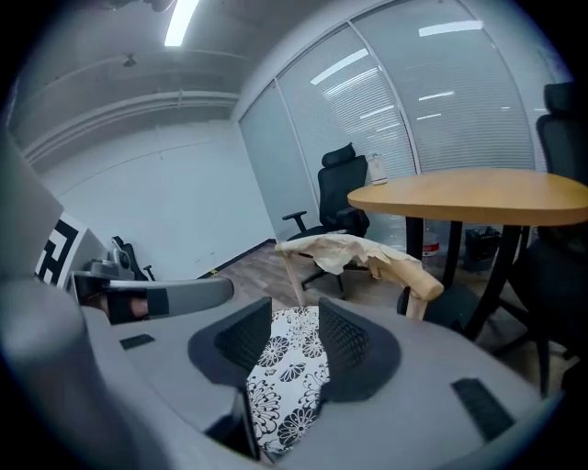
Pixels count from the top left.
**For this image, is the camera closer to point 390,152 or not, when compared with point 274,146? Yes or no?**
yes

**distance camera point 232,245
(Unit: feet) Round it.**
approximately 7 feet

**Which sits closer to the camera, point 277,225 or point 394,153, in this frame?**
point 394,153

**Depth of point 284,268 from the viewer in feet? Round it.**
approximately 5 feet

